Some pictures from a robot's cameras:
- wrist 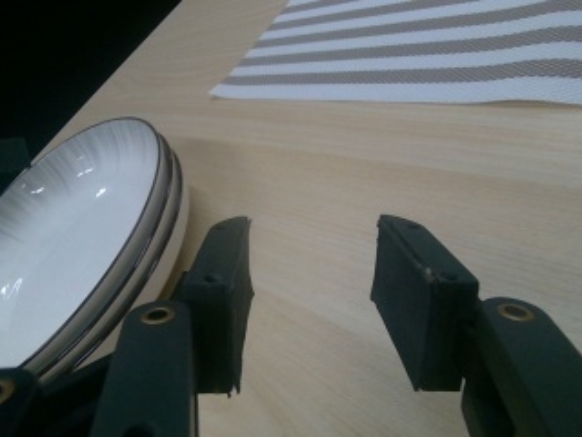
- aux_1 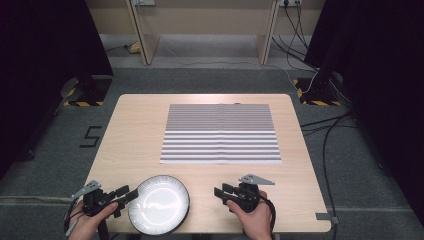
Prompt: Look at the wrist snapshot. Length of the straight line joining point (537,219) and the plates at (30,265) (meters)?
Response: 0.296 metres

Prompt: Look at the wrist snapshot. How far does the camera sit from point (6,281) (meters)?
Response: 0.258 metres

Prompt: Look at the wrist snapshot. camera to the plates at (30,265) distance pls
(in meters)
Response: 0.265 metres

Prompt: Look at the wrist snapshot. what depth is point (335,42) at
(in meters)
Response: 0.277 metres

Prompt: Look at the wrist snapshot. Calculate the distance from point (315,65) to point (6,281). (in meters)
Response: 0.256 metres

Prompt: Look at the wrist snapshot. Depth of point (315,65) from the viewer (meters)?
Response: 0.273 metres

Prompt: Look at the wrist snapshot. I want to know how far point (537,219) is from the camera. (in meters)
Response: 0.146 metres

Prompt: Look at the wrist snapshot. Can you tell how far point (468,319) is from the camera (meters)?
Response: 0.070 metres

